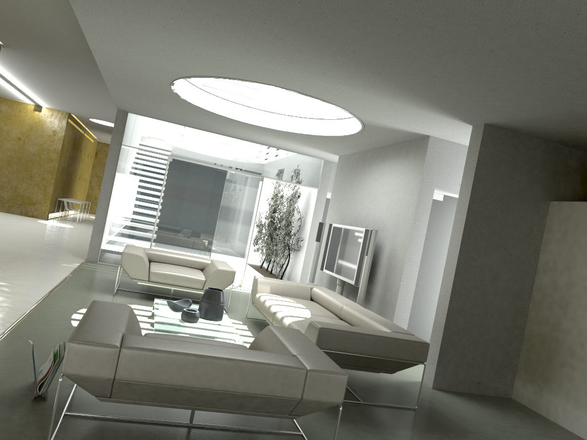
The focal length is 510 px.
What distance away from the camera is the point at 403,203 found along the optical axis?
252 inches

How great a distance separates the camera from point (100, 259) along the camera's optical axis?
29.3ft

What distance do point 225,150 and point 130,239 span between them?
2.35 m

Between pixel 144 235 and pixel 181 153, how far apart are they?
1.62 m

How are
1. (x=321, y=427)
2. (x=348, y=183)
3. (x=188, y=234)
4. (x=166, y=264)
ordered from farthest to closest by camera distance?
(x=188, y=234), (x=348, y=183), (x=166, y=264), (x=321, y=427)

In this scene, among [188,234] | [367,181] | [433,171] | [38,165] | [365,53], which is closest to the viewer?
[365,53]

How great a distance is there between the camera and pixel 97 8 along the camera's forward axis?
4.03m

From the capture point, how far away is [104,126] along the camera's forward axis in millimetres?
16901

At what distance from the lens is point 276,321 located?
517 centimetres

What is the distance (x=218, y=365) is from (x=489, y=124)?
3818mm

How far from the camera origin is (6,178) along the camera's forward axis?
586 inches

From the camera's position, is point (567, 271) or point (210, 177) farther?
point (210, 177)

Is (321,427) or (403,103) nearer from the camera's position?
(321,427)

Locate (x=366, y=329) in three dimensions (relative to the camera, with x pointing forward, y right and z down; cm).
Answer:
(432, 62, 93)

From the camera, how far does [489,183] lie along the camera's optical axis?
513 centimetres

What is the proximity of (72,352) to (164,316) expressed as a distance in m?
2.56

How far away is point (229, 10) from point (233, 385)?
249cm

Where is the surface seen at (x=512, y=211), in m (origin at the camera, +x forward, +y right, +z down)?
(5.21, 2.24, -0.09)

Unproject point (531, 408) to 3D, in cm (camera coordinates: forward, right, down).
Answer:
(503, 235, 187)

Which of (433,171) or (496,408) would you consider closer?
(496,408)

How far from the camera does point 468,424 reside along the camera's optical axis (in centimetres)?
417

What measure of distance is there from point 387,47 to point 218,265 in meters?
4.18

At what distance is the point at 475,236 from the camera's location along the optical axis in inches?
201
